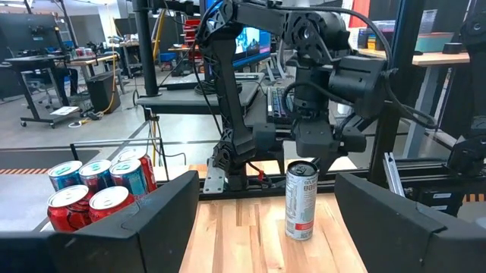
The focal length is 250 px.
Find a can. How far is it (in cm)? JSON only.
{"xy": [302, 200], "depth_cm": 44.4}
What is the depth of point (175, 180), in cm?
9.5
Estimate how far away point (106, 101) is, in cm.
403.0
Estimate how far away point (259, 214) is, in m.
0.563
